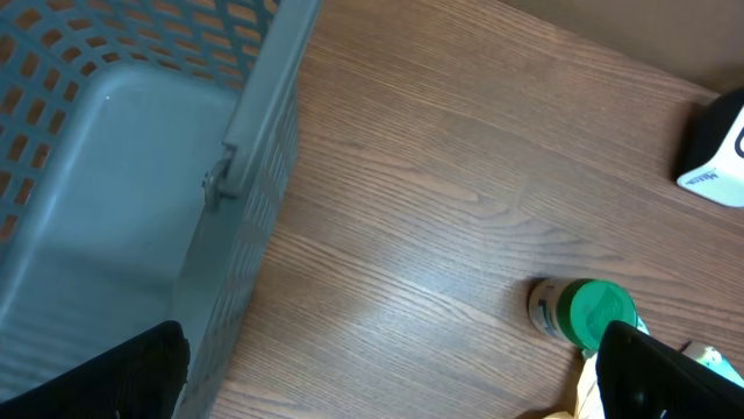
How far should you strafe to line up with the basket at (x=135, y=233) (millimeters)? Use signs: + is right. -252
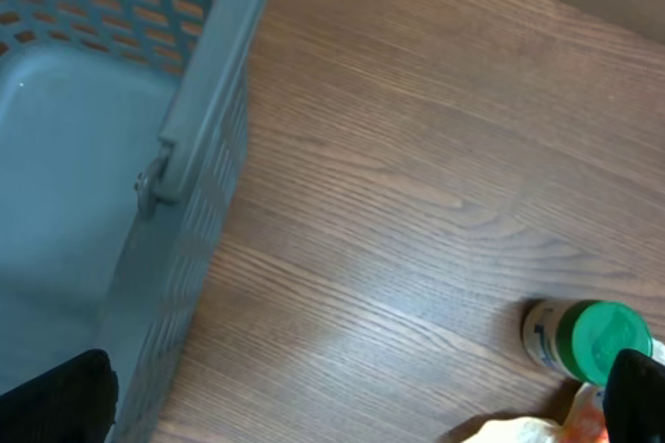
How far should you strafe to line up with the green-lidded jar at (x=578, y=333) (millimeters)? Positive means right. 184
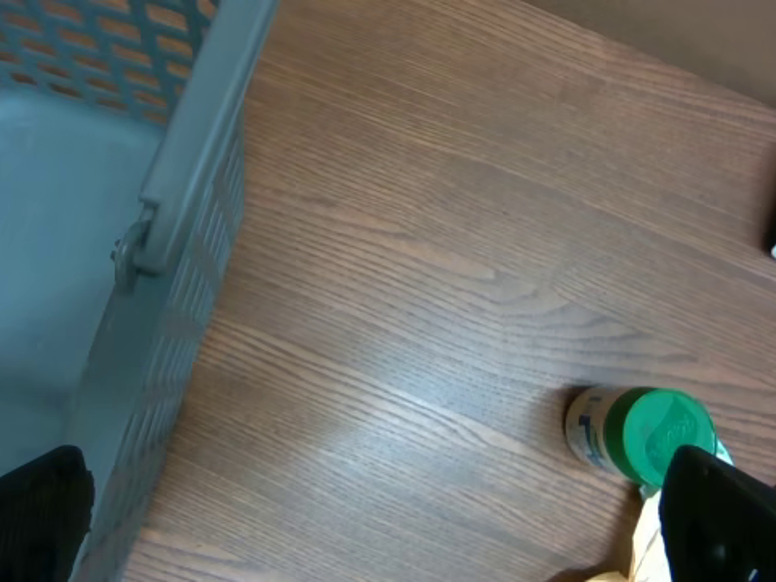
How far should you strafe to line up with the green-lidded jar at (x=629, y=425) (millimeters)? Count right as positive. 156
